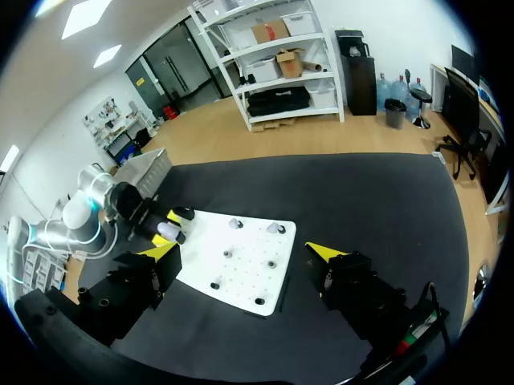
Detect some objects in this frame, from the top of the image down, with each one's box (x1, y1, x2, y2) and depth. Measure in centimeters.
cardboard box: [276, 48, 304, 79], 123.6 cm
white plastic bin: [247, 56, 281, 83], 140.6 cm
white metal shelf: [236, 70, 333, 95], 133.4 cm
white plastic bin: [304, 79, 336, 108], 145.4 cm
black bag: [248, 87, 310, 116], 179.1 cm
white metal shelf: [249, 106, 339, 124], 166.6 cm
black bag: [133, 128, 151, 149], 376.4 cm
white plastic basket: [114, 148, 172, 198], 48.4 cm
white perforated board: [177, 210, 296, 316], 26.8 cm

